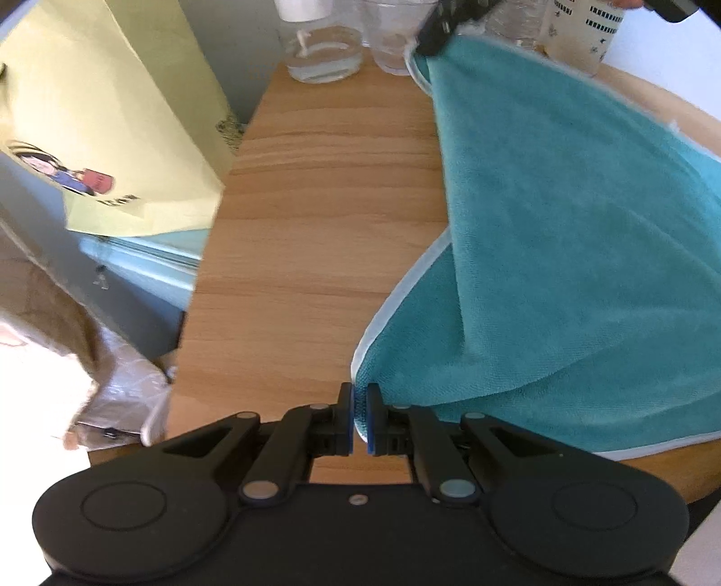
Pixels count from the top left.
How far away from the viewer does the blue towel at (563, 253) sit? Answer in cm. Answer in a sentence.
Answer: The depth of the blue towel at (563, 253) is 18.3 centimeters.
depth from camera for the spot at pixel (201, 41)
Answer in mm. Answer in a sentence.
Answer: Along the camera's viewing axis, the spot at pixel (201, 41) is 297 millimeters out.
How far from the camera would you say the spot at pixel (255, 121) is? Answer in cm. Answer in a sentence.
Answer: The estimated depth of the spot at pixel (255, 121) from the camera is 26.7 centimeters.
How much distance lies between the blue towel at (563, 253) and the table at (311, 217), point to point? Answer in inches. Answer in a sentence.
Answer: A straight line from the blue towel at (563, 253) to the table at (311, 217) would be 6.8 inches long.
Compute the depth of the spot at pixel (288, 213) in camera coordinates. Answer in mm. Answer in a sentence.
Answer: The spot at pixel (288, 213) sits 230 millimeters from the camera.
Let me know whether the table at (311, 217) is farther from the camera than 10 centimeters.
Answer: yes
